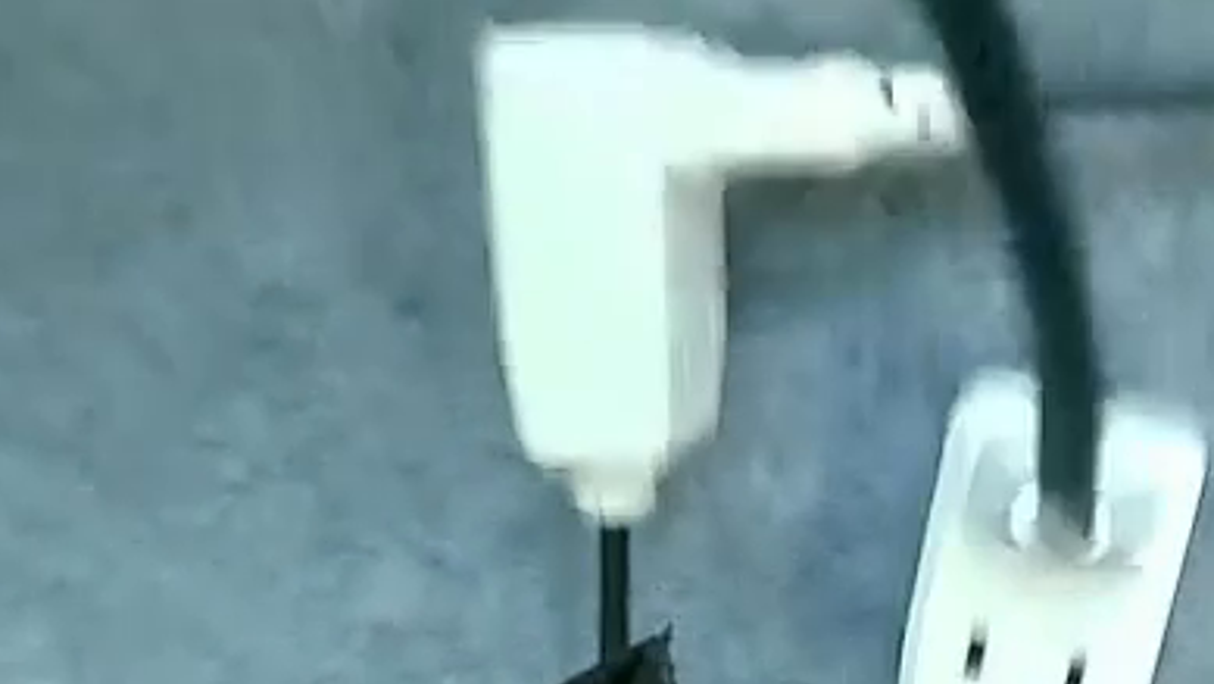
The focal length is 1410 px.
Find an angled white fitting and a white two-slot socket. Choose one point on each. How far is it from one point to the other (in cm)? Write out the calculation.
Angled white fitting: pixel (603, 257), depth: about 16.1 cm
White two-slot socket: pixel (1040, 601), depth: about 16.8 cm
Difference in the image plane: about 6.5 cm
Depth difference = 16.8 - 16.1 = 0.7 cm
Straight-line distance = sqrt(difference in the image plane^2 + depth difference^2) = sqrt(6.5^2 + 0.7^2) = 6.5 cm
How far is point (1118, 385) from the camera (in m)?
0.180
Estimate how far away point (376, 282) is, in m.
0.196
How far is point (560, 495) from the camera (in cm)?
19.9
